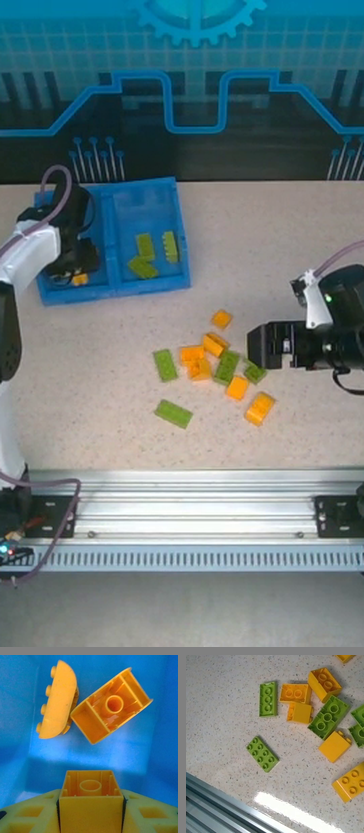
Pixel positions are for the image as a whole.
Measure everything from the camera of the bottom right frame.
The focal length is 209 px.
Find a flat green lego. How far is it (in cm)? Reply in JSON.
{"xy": [263, 754], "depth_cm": 37.0}
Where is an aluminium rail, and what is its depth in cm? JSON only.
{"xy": [207, 795], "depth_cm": 43.7}
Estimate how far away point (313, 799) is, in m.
0.33
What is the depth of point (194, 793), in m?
0.46
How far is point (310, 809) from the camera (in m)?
0.33
